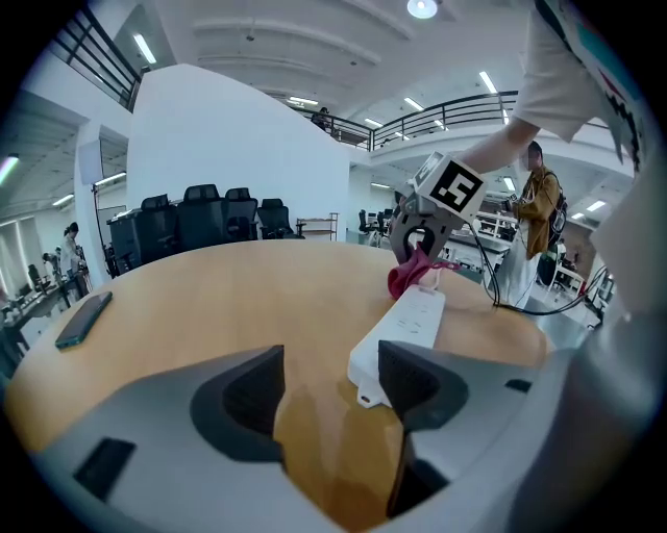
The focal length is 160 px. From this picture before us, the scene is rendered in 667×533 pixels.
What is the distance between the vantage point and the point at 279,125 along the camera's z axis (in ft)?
6.764

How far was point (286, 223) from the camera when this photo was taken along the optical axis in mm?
2523

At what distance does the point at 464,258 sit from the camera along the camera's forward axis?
2833 millimetres

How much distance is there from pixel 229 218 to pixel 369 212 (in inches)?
213.25

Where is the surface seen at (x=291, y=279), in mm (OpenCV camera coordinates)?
(-82, 25, 306)

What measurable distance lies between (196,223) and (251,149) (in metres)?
1.641

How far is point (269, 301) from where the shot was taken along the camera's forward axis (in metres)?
0.229

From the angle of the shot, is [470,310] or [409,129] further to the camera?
[409,129]

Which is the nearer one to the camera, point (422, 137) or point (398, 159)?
point (422, 137)

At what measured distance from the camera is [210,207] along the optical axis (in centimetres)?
129.5

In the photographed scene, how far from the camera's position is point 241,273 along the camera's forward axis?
1.046 ft

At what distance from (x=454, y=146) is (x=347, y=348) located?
4321 mm

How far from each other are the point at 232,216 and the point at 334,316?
2.241 metres

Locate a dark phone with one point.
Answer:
(83, 319)

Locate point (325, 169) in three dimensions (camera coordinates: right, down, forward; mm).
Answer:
(-137, -1893, 2754)

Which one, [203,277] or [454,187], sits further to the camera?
[203,277]

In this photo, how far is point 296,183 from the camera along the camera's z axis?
257.0cm

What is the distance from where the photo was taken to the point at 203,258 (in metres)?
0.399
